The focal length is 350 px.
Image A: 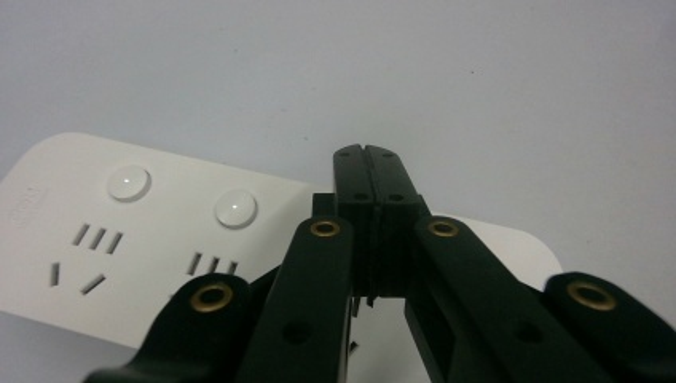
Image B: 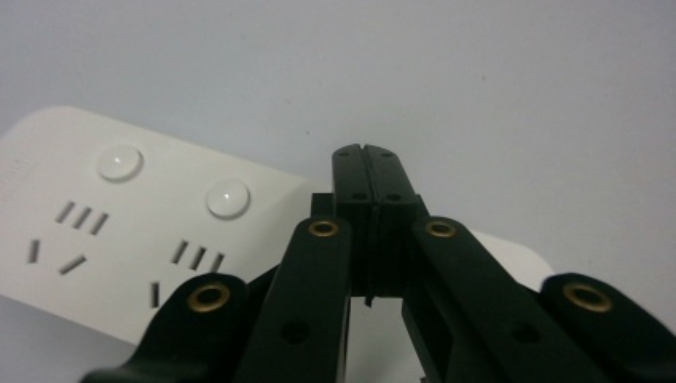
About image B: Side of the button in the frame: left.
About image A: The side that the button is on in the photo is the left.
